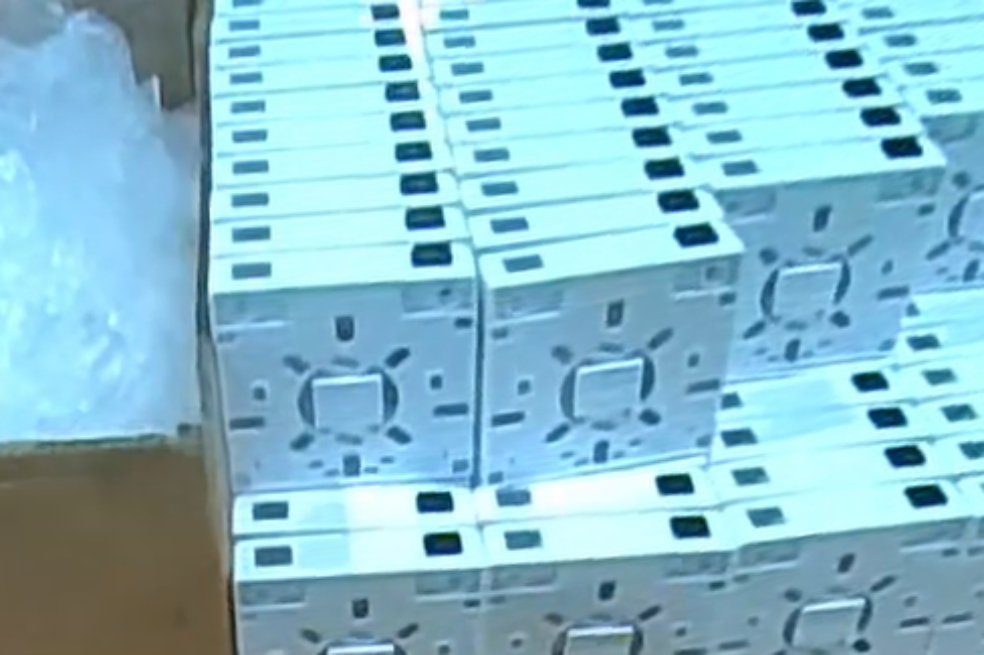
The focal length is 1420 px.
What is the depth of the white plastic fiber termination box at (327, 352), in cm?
48.6
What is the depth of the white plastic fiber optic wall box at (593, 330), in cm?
49.0
